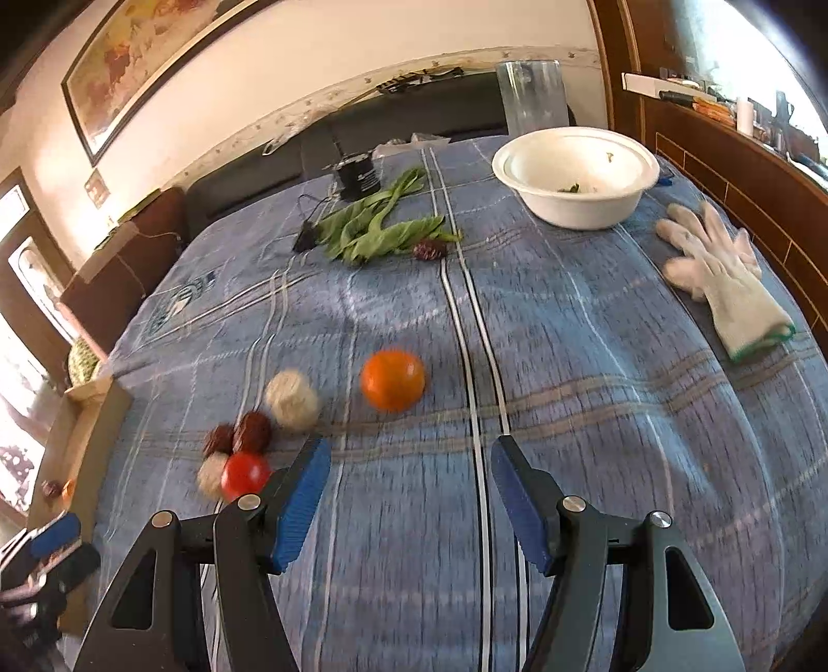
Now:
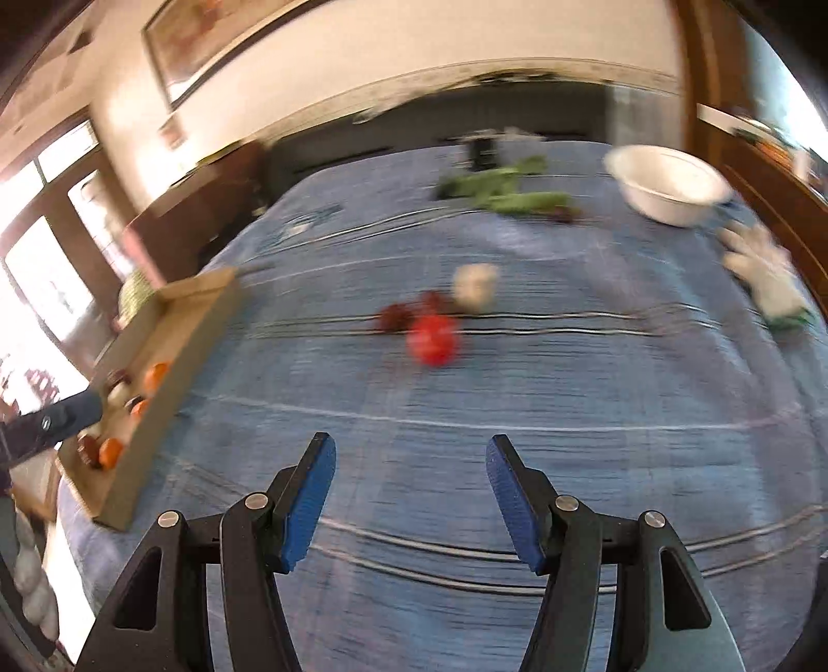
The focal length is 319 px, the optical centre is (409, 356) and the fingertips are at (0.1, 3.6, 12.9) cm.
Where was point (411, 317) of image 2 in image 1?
[232, 446]
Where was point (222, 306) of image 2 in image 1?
[107, 415]
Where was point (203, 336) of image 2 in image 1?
[94, 452]
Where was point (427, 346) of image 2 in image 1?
[235, 493]
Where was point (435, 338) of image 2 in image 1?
[238, 485]
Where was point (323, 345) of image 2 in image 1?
[175, 468]
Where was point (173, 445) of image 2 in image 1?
[98, 561]
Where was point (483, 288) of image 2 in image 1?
[292, 409]
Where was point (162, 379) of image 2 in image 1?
[71, 499]
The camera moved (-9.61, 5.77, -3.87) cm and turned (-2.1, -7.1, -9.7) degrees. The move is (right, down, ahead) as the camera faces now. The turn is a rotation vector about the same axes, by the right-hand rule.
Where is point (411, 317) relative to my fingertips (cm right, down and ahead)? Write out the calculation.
In image 1: (232, 446)
Lens distortion: too large to triangulate
Depth ≈ 22.3 cm
Right of the camera = (x - centre x) · depth / focal length = (411 - 409) · 22.3 / 319 = 0.1 cm
Down from the camera = (y - centre y) · depth / focal length = (317 - 356) · 22.3 / 319 = -2.7 cm
Offset = (right, down, depth) - fingertips = (0.1, -2.7, 22.3) - (0.1, 3.6, 12.9) = (0.0, -6.3, 9.4) cm
Is that point where the fingertips would close? no
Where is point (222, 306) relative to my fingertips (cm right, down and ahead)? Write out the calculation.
In image 1: (107, 415)
Lens distortion: too large to triangulate
Depth ≈ 29.0 cm
Right of the camera ≈ -19.6 cm
Down from the camera ≈ -5.3 cm
Offset = (right, down, depth) - fingertips = (-19.6, -5.3, 29.0) - (0.1, 3.6, 12.9) = (-19.7, -8.9, 16.1) cm
Is that point where the fingertips would close? no
